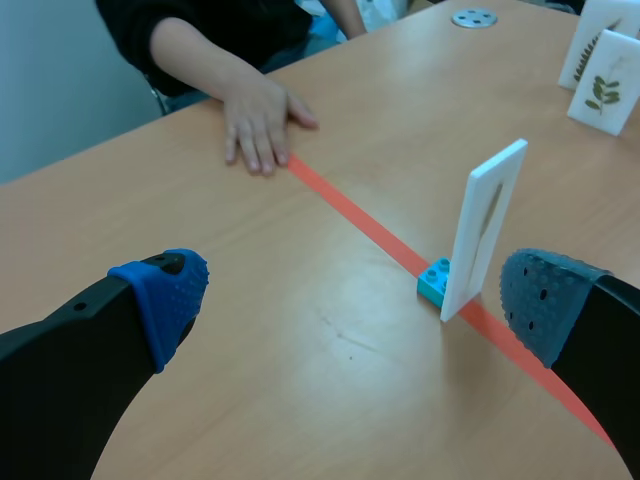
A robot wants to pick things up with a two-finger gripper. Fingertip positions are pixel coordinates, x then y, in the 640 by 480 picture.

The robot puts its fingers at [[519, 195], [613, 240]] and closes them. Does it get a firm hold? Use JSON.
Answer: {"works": false, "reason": "misses"}

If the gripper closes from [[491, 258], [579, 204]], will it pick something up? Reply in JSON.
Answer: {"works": false, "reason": "misses"}

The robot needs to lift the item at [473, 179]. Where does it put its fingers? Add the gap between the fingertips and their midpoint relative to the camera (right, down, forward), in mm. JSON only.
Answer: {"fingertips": [[447, 234], [534, 167]], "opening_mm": 85, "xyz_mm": [102, -30, 234]}

